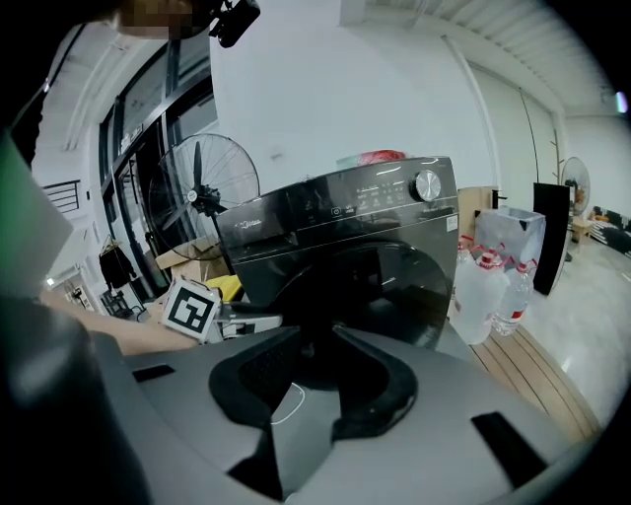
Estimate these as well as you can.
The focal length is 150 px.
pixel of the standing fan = (202, 197)
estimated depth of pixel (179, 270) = 1042 mm
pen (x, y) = Pen not visible
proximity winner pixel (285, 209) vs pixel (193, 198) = Pixel (285, 209)
